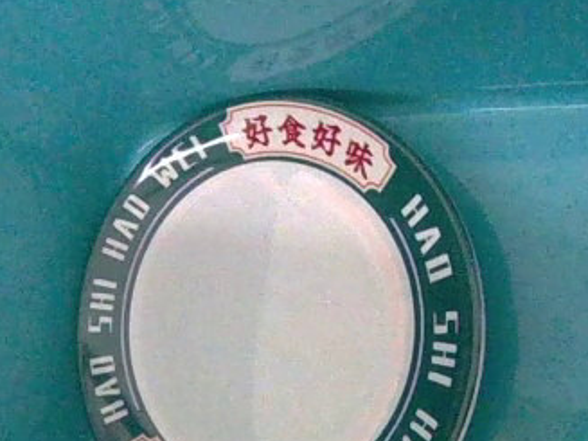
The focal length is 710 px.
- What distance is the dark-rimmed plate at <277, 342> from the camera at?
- 26.7 centimeters
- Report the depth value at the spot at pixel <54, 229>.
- 29.3 centimeters
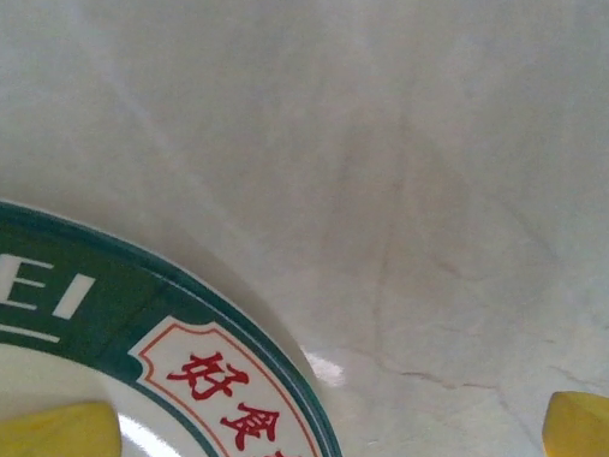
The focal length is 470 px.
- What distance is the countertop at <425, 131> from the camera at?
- 8.0 centimeters
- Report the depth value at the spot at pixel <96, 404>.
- 8.9 centimeters
